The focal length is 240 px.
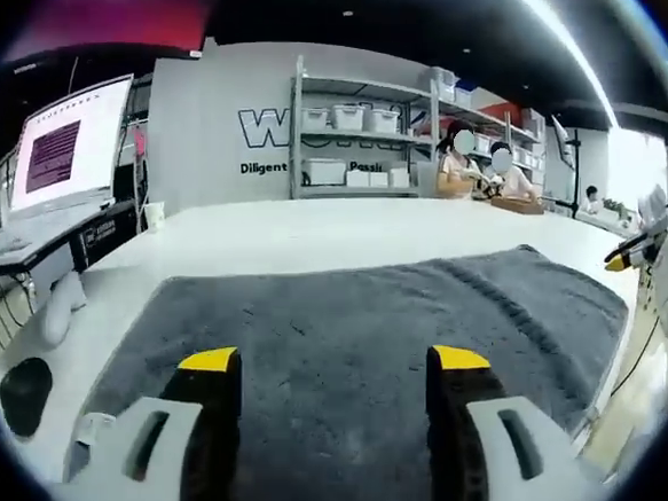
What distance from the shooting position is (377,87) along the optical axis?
84.67 inches

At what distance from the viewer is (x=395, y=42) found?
2.200 meters

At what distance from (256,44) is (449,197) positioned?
9.127ft

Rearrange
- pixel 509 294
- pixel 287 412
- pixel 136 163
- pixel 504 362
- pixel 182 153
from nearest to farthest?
pixel 287 412 → pixel 504 362 → pixel 509 294 → pixel 136 163 → pixel 182 153

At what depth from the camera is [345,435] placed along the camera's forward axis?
115mm

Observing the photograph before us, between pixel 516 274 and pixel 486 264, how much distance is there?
0.061 m

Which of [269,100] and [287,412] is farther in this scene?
[269,100]

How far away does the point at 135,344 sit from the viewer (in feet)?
0.528

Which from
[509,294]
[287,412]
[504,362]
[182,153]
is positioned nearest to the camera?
[287,412]

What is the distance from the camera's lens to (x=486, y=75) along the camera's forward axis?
2.566 metres

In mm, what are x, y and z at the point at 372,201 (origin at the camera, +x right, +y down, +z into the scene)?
(180, -226, 1091)

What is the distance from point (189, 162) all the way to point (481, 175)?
9.229 feet

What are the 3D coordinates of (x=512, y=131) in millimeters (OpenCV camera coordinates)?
(3019, -1969, 2864)

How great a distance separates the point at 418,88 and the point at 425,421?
3.529 m

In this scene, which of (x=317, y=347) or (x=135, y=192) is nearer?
(x=317, y=347)

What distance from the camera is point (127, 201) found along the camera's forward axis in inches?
72.91

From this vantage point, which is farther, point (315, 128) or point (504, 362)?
point (315, 128)

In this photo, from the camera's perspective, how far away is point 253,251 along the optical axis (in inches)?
16.92

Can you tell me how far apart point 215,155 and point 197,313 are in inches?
105.49

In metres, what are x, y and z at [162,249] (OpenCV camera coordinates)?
(-0.373, 0.000, 0.430)

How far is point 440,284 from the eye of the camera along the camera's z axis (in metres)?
0.302

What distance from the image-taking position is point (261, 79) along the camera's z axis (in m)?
2.211

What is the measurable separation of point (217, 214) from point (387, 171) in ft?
8.275
